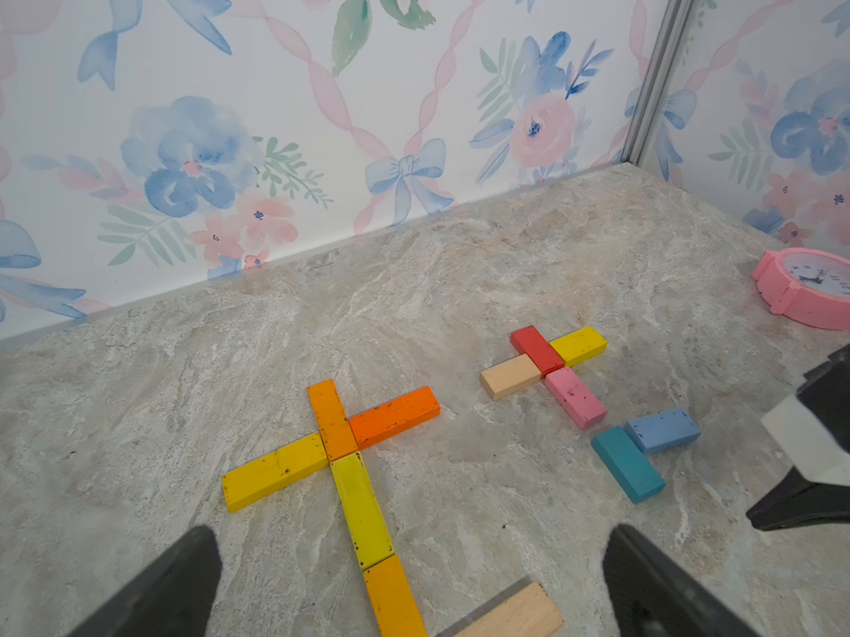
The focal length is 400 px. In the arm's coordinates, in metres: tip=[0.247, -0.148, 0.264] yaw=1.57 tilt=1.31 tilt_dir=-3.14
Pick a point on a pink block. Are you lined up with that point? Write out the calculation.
Pink block: pixel (581, 403)
Spot straight below the gripper: below the image
Error right in the image ≈ 0.162 m
Error up in the image ≈ 0.206 m
Image right, in the arm's axes = (cos(yaw), sin(yaw)) = (cos(1.57), sin(1.57)) = (0.001, 1.000)
Image up, in the arm's axes = (-sin(yaw), cos(yaw)) = (-1.000, 0.001)
Move = error right × image right + error up × image up = 0.162 × (0.001, 1.000) + 0.206 × (-1.000, 0.001) = (-0.206, 0.162) m
Target = tip + move = (0.247, -0.148) + (-0.206, 0.162) = (0.041, 0.014) m
Distance to move = √((-0.206)² + 0.162²) = 0.262 m
Lined up (within 0.02 m)? 0.262 ≥ 0.02, so no
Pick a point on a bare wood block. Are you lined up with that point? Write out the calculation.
Bare wood block: pixel (525, 619)
Spot straight below the gripper: below the image
Error right in the image ≈ 0.072 m
Error up in the image ≈ 0.038 m
Image right, in the arm's axes = (cos(yaw), sin(yaw)) = (cos(1.57), sin(1.57)) = (0.001, 1.000)
Image up, in the arm's axes = (-sin(yaw), cos(yaw)) = (-1.000, 0.001)
Move = error right × image right + error up × image up = 0.072 × (0.001, 1.000) + 0.038 × (-1.000, 0.001) = (-0.038, 0.072) m
Target = tip + move = (0.247, -0.148) + (-0.038, 0.072) = (0.209, -0.076) m
Distance to move = √((-0.038)² + 0.072²) = 0.081 m
Lined up (within 0.02 m)? 0.081 ≥ 0.02, so no
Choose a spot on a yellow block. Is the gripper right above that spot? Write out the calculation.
Yellow block: pixel (268, 474)
Spot straight below the gripper: below the image
Error right in the image ≈ -0.135 m
Error up in the image ≈ 0.140 m
Image right, in the arm's axes = (cos(yaw), sin(yaw)) = (cos(1.57), sin(1.57)) = (0.001, 1.000)
Image up, in the arm's axes = (-sin(yaw), cos(yaw)) = (-1.000, 0.001)
Move = error right × image right + error up × image up = -0.135 × (0.001, 1.000) + 0.140 × (-1.000, 0.001) = (-0.140, -0.135) m
Target = tip + move = (0.247, -0.148) + (-0.140, -0.135) = (0.107, -0.283) m
Distance to move = √((-0.140)² + (-0.135)²) = 0.194 m
Lined up (within 0.02 m)? 0.194 ≥ 0.02, so no
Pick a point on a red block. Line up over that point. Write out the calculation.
Red block: pixel (528, 341)
Spot straight below the gripper: below the image
Error right in the image ≈ 0.126 m
Error up in the image ≈ 0.287 m
Image right, in the arm's axes = (cos(yaw), sin(yaw)) = (cos(1.57), sin(1.57)) = (0.001, 1.000)
Image up, in the arm's axes = (-sin(yaw), cos(yaw)) = (-1.000, 0.001)
Move = error right × image right + error up × image up = 0.126 × (0.001, 1.000) + 0.287 × (-1.000, 0.001) = (-0.287, 0.126) m
Target = tip + move = (0.247, -0.148) + (-0.287, 0.126) = (-0.040, -0.022) m
Distance to move = √((-0.287)² + 0.126²) = 0.313 m
Lined up already (within 0.02 m)? 0.313 ≥ 0.02, so no
